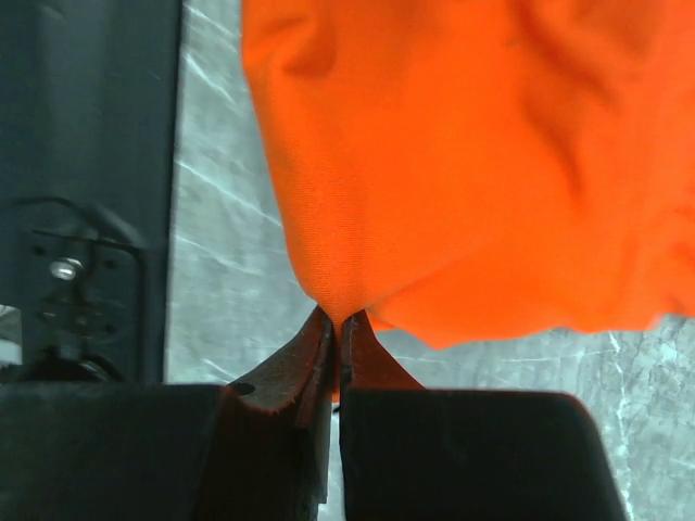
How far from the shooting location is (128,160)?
22.6 cm

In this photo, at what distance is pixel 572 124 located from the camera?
0.204m

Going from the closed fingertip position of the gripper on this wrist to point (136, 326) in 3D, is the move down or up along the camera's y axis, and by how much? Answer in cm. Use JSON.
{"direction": "down", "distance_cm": 2.2}

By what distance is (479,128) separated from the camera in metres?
0.208

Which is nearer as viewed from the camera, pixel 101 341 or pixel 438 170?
pixel 438 170

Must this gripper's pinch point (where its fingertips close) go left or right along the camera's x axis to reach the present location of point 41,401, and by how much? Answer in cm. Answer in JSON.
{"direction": "left", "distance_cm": 2.0}

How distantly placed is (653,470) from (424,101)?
273 mm

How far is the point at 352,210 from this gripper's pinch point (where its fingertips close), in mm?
37

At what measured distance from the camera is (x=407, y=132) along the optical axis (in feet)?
0.653

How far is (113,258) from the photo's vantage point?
237mm

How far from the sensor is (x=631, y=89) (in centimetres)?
19.7

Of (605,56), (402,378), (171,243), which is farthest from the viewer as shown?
(171,243)

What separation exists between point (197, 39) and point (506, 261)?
0.625ft

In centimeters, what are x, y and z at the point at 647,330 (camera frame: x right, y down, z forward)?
(16.8, 4.2, 24.4)

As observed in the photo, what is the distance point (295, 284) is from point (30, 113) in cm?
16.4

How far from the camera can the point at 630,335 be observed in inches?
9.65

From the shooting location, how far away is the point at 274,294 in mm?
246

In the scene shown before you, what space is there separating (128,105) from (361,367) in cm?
20.2

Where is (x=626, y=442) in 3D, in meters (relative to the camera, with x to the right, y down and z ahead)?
(0.170, 0.116, 0.266)

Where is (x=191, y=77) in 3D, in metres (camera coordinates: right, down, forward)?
(-0.083, -0.091, 0.214)

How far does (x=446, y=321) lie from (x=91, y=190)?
8.04 inches

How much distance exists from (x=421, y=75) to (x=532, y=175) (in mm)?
74

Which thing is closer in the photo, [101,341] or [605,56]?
[605,56]

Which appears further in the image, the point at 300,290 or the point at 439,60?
the point at 300,290

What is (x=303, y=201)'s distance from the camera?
0.459 feet

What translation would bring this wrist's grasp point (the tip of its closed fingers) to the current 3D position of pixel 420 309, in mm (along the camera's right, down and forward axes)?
(38, 8, 68)

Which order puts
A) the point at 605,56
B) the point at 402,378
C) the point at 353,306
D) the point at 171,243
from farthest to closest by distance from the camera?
1. the point at 171,243
2. the point at 605,56
3. the point at 353,306
4. the point at 402,378
